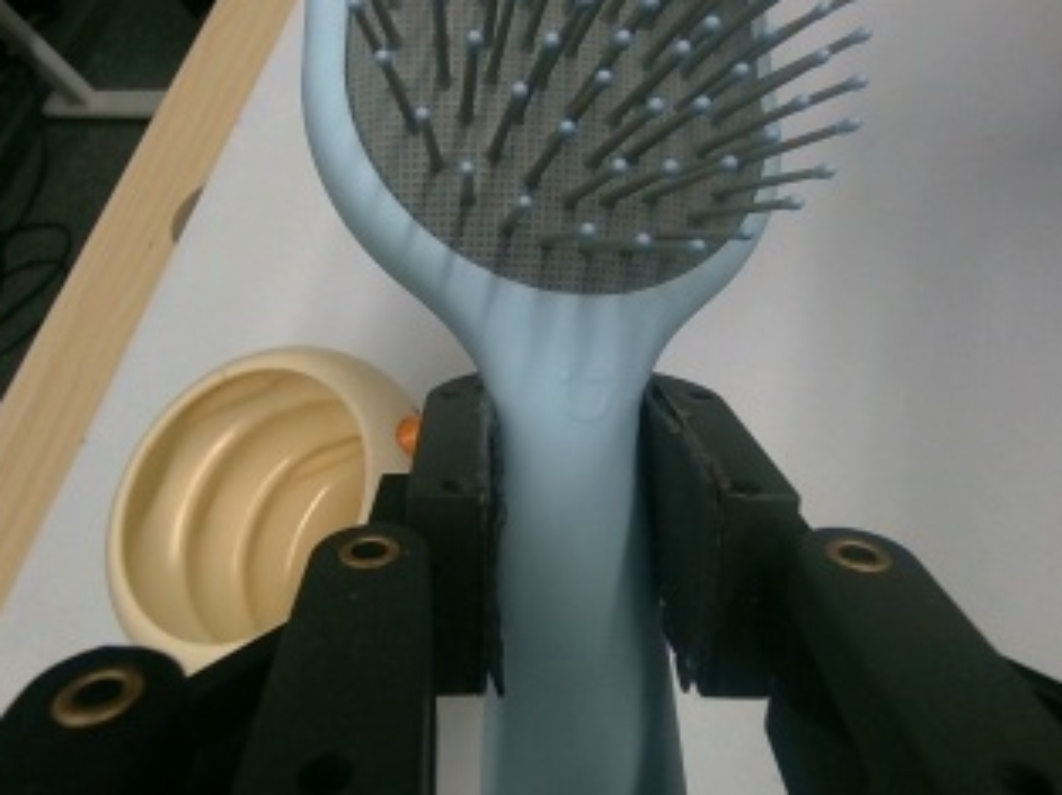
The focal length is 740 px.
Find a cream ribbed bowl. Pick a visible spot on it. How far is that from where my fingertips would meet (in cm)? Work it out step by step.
Where the fingertips would meet: at (566, 438), depth ~ 11.4 cm
Cream ribbed bowl: at (238, 492), depth ~ 25.7 cm
Ahead = object depth - fingertip depth = 25.7 - 11.4 = 14.3 cm
Right of the fingertips ~ -10.3 cm
Down from the fingertips ~ 2.8 cm
Distance = sqrt(ahead**2 + right**2 + down**2) = sqrt(14.3**2 + (-10.3)**2 + 2.8**2) = 17.8 cm
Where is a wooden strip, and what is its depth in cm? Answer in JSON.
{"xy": [42, 404], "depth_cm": 41.3}
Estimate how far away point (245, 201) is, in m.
0.400
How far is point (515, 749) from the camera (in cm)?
8.7
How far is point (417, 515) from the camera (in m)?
0.075
